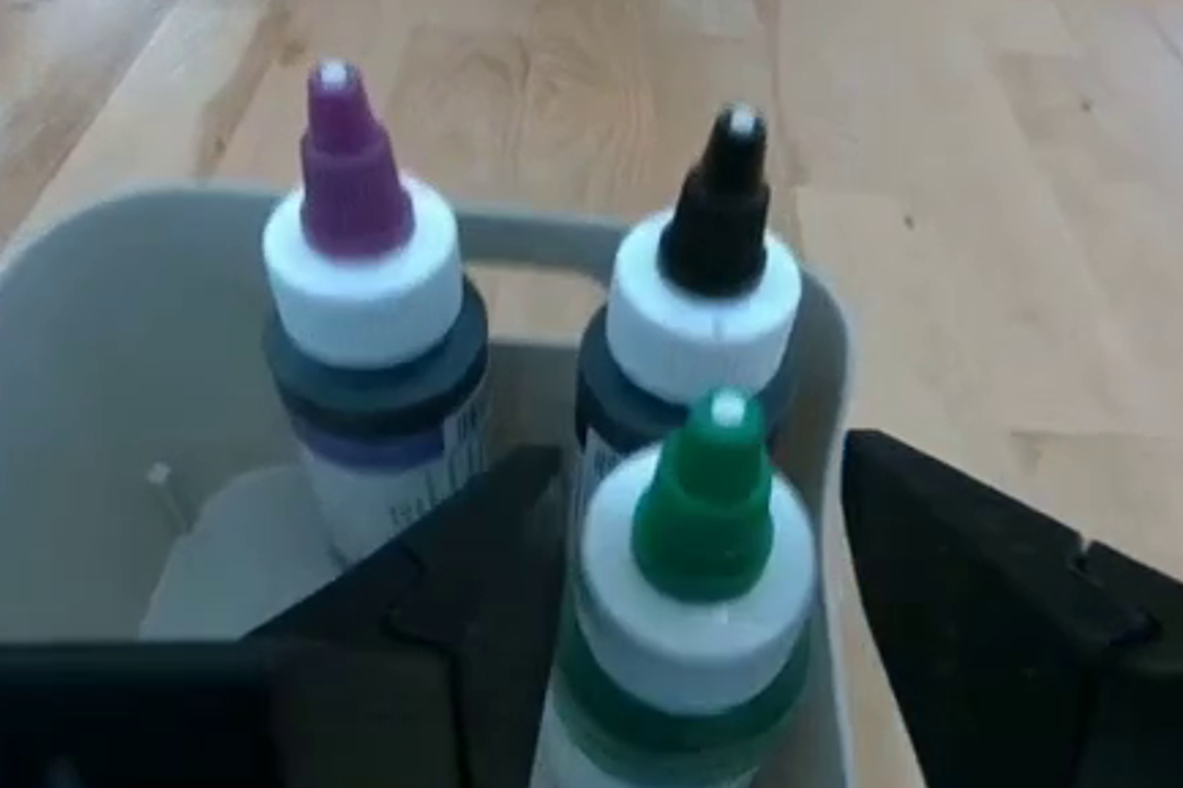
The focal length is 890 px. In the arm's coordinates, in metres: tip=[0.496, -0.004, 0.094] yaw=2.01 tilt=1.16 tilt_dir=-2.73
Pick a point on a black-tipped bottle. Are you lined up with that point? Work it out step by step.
Black-tipped bottle: pixel (699, 309)
Going straight down, the gripper lands at: (642, 753)
Offset right in the image ≈ 0.000 m
Offset up in the image ≈ 0.021 m
Image right, in the arm's axes = (cos(yaw), sin(yaw)) = (cos(2.01), sin(2.01)) = (-0.425, 0.905)
Image up, in the arm's axes = (-sin(yaw), cos(yaw)) = (-0.905, -0.425)
Move = offset right × image right + offset up × image up = 0.000 × (-0.425, 0.905) + 0.021 × (-0.905, -0.425) = (-0.019, -0.009) m
Goal = tip + move = (0.496, -0.004) + (-0.019, -0.009) = (0.477, -0.013) m
Length of the move = √((-0.019)² + (-0.009)²) = 0.021 m
Lined up (within 0.02 m)? 0.021 ≥ 0.02, so no
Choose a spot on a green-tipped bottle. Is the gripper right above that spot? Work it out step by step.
Green-tipped bottle: pixel (693, 568)
Going straight down, the gripper lands at: (642, 753)
Offset right in the image ≈ -0.003 m
Offset up in the image ≈ -0.018 m (measured in the arm's xy plane; from this camera angle, the point appears above the landing spot)
Image right, in the arm's axes = (cos(yaw), sin(yaw)) = (cos(2.01), sin(2.01)) = (-0.425, 0.905)
Image up, in the arm's axes = (-sin(yaw), cos(yaw)) = (-0.905, -0.425)
Move = offset right × image right + offset up × image up = -0.003 × (-0.425, 0.905) + (-0.018) × (-0.905, -0.425) = (0.018, 0.005) m
Goal = tip + move = (0.496, -0.004) + (0.018, 0.005) = (0.514, 0.001) m
Length of the move = √(0.018² + 0.005²) = 0.019 m
Lined up (within 0.02 m)? 0.019 < 0.02, so yes
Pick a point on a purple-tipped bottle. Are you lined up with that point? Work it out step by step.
Purple-tipped bottle: pixel (369, 282)
Going straight down, the gripper lands at: (642, 753)
Offset right in the image ≈ -0.045 m
Offset up in the image ≈ 0.022 m
Image right, in the arm's axes = (cos(yaw), sin(yaw)) = (cos(2.01), sin(2.01)) = (-0.425, 0.905)
Image up, in the arm's axes = (-sin(yaw), cos(yaw)) = (-0.905, -0.425)
Move = offset right × image right + offset up × image up = -0.045 × (-0.425, 0.905) + 0.022 × (-0.905, -0.425) = (-0.001, -0.050) m
Goal = tip + move = (0.496, -0.004) + (-0.001, -0.050) = (0.495, -0.054) m
Length of the move = √((-0.001)² + (-0.050)²) = 0.050 m
Lined up (within 0.02 m)? 0.050 ≥ 0.02, so no
